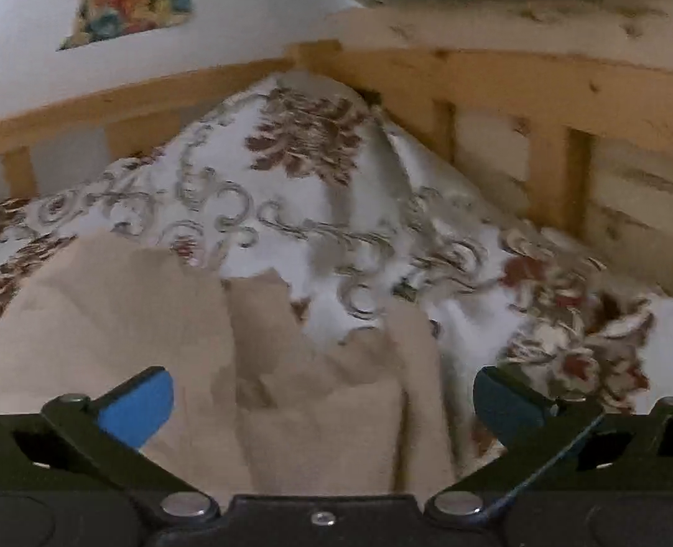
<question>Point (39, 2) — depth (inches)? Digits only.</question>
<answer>22.6</answer>
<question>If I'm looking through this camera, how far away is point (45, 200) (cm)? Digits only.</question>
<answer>62.7</answer>
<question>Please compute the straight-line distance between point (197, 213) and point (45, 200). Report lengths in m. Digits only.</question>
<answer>0.324</answer>
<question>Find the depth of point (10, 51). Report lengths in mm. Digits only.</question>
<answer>589</answer>
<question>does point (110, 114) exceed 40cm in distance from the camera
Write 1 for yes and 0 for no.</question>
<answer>1</answer>
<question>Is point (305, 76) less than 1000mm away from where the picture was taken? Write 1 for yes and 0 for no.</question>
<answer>1</answer>
